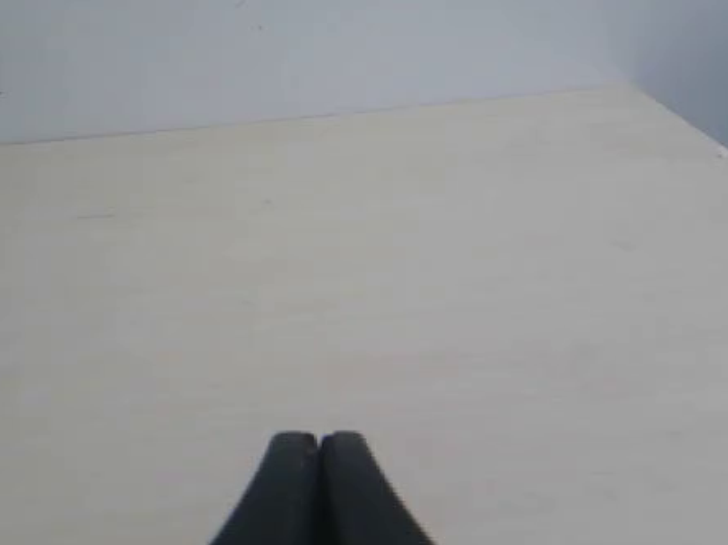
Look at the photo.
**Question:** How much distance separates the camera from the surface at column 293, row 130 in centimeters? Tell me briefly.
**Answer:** Estimated at 67.9 centimetres.

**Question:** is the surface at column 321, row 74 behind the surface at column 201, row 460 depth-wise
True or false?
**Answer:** true

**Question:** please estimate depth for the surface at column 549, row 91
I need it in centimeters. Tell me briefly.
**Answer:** I'd estimate 75.6 centimetres.

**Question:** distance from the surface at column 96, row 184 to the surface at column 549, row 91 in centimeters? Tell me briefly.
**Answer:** That's roughly 41.5 centimetres.

